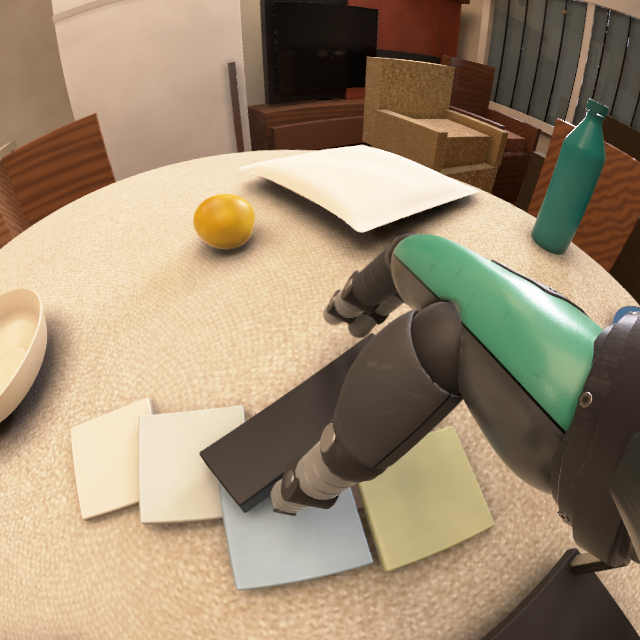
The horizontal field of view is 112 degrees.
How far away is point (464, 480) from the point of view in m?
0.207

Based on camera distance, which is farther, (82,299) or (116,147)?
(116,147)

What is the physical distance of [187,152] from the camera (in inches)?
55.85

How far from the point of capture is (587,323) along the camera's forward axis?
65 millimetres

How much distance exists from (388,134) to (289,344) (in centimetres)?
161.6

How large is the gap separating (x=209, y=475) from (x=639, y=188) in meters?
1.251

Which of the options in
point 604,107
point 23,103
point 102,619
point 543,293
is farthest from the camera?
point 23,103

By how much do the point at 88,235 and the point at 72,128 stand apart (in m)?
0.762

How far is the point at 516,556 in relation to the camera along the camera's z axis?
0.549ft

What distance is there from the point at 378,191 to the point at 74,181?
1158mm

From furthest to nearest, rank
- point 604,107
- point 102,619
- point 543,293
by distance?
point 604,107 → point 102,619 → point 543,293

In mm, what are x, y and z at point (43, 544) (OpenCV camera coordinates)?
(-233, 189, 157)

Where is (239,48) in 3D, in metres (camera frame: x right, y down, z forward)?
(-0.388, -1.309, 1.159)

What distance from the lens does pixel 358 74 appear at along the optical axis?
1.901 metres

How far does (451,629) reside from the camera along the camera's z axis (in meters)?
0.137

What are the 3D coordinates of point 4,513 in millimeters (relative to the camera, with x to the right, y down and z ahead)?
(-297, 182, 163)

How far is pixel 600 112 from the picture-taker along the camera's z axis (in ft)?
0.835

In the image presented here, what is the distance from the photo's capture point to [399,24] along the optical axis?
1.705 meters

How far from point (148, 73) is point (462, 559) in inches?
70.16

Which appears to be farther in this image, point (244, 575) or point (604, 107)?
point (604, 107)

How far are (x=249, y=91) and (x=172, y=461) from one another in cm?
253.4

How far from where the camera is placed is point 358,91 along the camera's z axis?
202.0 centimetres

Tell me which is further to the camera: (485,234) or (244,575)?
(485,234)
